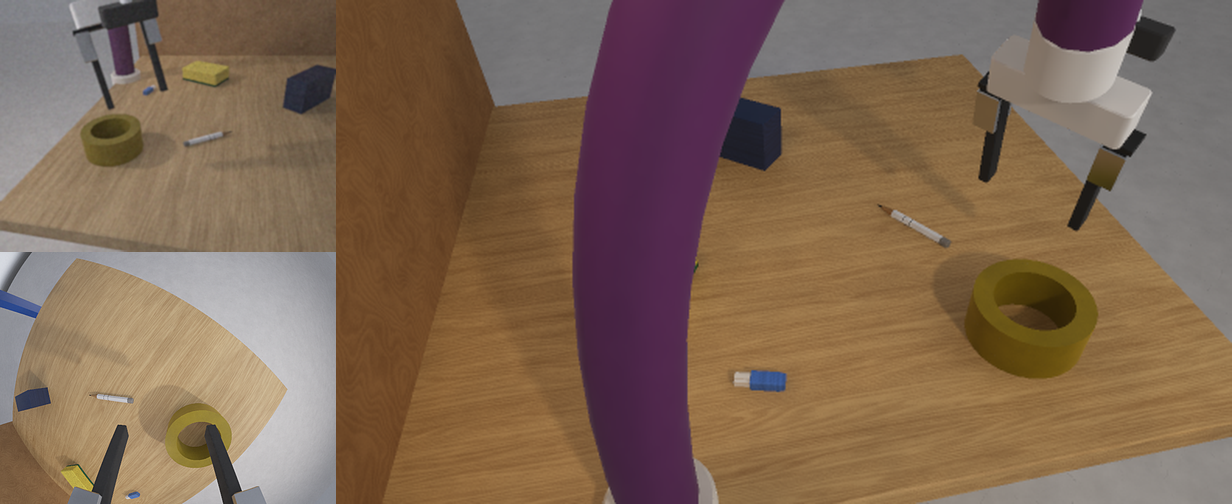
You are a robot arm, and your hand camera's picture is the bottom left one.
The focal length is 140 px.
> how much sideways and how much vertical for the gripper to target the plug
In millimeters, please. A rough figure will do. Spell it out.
Ninety-two millimetres left; two hundred eighty-four millimetres down.
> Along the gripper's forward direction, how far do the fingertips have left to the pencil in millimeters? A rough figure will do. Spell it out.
One hundred fourteen millimetres.
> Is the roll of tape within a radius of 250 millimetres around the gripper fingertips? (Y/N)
Y.
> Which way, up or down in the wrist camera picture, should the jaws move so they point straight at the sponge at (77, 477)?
Down.
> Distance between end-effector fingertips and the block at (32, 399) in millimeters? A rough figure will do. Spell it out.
Three hundred fifty millimetres.
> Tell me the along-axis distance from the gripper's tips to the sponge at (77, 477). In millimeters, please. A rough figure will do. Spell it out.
Twenty-six millimetres.
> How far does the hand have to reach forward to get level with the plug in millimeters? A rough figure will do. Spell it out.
Twenty-two millimetres.
